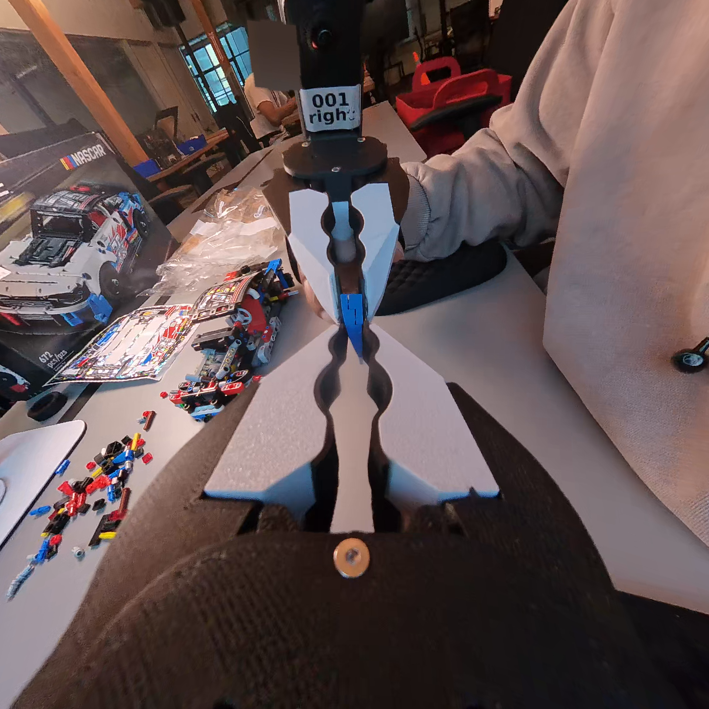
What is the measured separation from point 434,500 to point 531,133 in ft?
1.242

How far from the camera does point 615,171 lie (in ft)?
0.632

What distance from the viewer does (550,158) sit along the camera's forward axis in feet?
0.956

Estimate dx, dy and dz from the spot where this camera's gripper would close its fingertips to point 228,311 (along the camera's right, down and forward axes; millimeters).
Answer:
(-140, -33, 176)

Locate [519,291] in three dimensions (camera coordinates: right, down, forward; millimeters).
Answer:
(170, -65, 307)

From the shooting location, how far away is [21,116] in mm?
3380

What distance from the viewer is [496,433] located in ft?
0.257

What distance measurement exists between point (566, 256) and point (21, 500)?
0.555 metres

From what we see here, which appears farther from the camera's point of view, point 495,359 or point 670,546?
point 495,359

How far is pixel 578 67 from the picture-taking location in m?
0.243

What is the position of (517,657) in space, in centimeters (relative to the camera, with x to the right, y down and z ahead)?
(2.2, 4.1, 4.0)

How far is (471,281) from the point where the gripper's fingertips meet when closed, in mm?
228

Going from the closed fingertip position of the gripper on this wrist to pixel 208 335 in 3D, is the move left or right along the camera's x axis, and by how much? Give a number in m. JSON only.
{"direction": "left", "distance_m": 0.163}

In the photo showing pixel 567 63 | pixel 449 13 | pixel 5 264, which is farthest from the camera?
pixel 449 13

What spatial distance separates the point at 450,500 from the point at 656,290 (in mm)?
191

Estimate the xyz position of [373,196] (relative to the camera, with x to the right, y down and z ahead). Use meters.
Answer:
(0.012, -0.099, 0.185)

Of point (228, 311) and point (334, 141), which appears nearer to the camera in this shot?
point (334, 141)

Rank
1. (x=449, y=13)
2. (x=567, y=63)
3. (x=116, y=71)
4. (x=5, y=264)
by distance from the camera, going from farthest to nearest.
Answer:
(x=116, y=71), (x=449, y=13), (x=5, y=264), (x=567, y=63)

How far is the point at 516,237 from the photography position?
36.9 cm

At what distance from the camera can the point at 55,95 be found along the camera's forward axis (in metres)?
3.484

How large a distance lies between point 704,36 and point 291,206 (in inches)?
9.10

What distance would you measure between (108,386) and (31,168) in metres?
0.368

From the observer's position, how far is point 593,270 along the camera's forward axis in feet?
0.658

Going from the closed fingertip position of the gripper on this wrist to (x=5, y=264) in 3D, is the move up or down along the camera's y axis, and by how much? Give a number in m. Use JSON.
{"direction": "up", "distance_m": 0.113}

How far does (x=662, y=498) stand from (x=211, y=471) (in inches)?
8.37

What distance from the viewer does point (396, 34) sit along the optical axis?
424.1cm

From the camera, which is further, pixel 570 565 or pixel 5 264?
pixel 5 264
